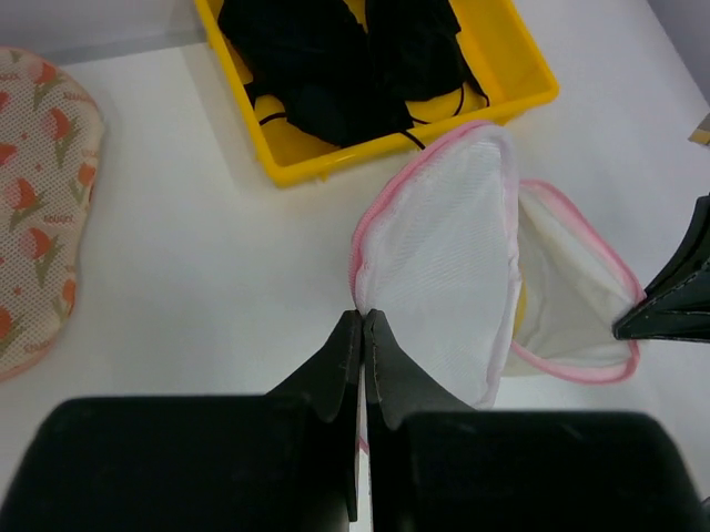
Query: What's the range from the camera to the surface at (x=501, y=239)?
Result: about 18.9 centimeters
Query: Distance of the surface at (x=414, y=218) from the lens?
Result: about 15.6 centimeters
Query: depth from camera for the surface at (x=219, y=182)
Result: about 46.1 centimeters
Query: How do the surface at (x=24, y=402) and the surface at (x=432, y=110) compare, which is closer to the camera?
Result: the surface at (x=24, y=402)
